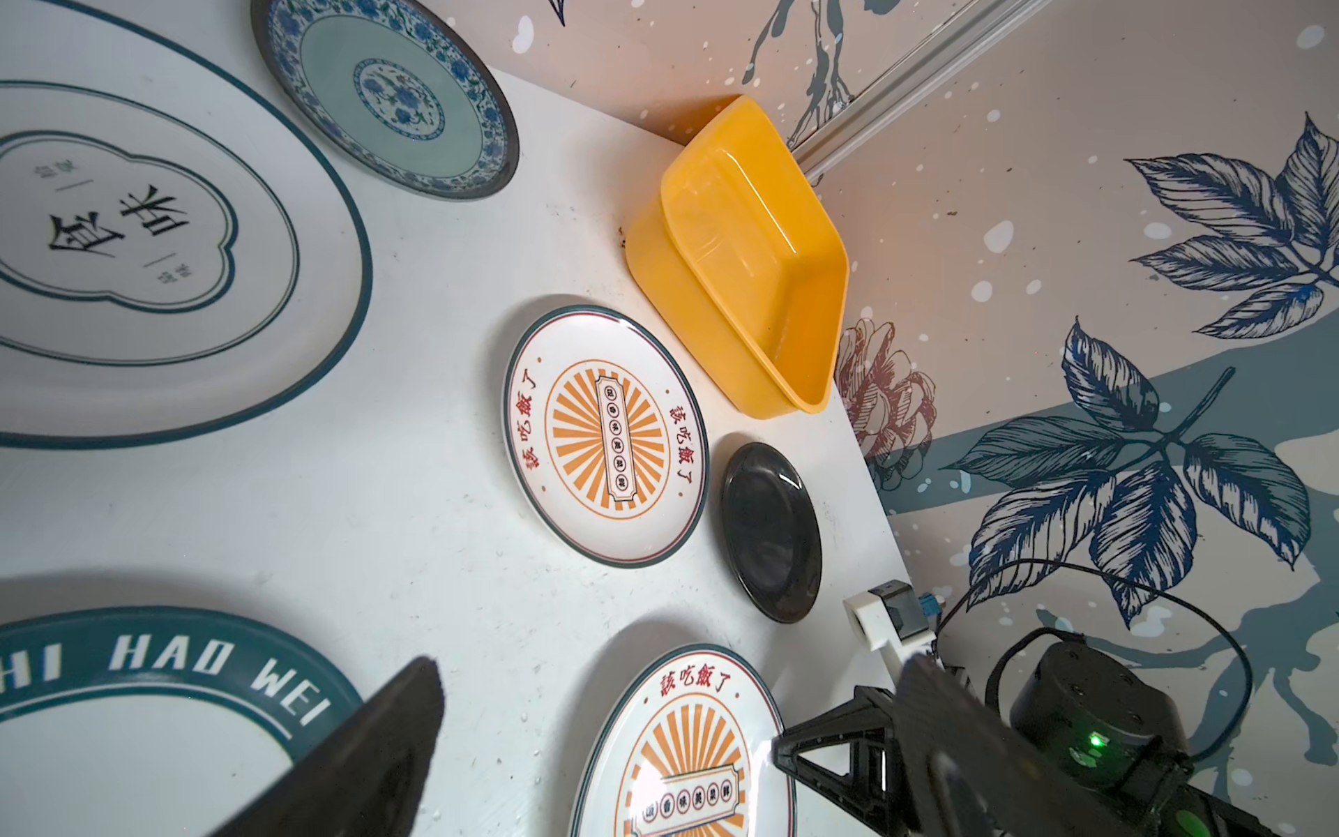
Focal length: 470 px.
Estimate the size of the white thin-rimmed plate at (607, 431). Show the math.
Real span ≈ 17.7 cm
Edge pixels: (559, 309), (652, 563)
Span in the image = √((652 - 559)² + (563 - 309)²) = 270 px
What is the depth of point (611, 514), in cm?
32.4
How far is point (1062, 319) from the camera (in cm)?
54.0
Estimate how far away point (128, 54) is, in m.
0.206
